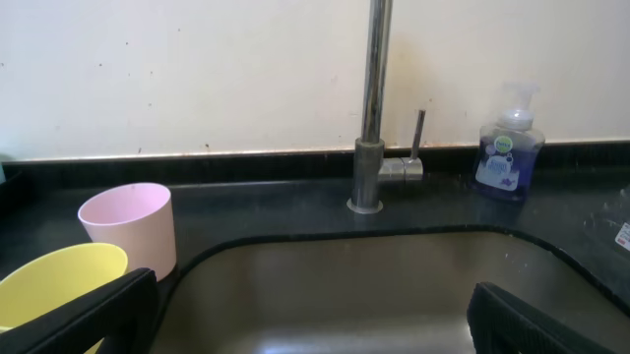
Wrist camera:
Give the depth of the yellow cup located at (54, 289) relative to the camera.
(A) 35.9 cm (B) 22.7 cm
B

To center the gripper on the tap located at (373, 109), go left or right?
(A) left (B) right
B

Closer to the TCP: the soap bottle located at (509, 151) or the pink cup located at (129, 226)?
(A) the soap bottle (B) the pink cup
B

